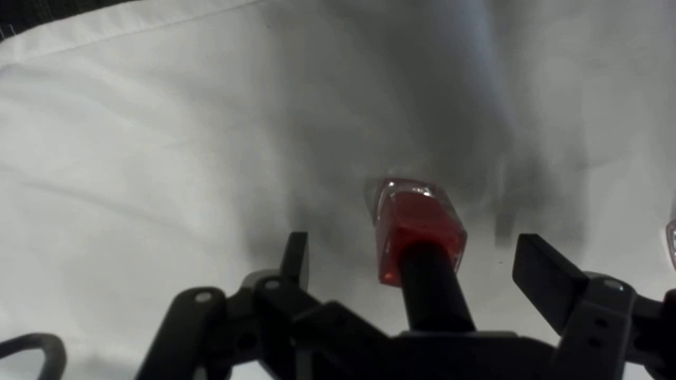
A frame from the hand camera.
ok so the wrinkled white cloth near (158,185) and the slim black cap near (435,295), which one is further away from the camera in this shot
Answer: the wrinkled white cloth
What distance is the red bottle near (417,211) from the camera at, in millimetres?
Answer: ~144 mm
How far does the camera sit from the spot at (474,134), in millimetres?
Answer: ~163 mm
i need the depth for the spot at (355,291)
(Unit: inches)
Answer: ~7 in
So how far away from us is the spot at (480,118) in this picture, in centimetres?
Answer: ~16 cm
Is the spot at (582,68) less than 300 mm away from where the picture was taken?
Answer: yes
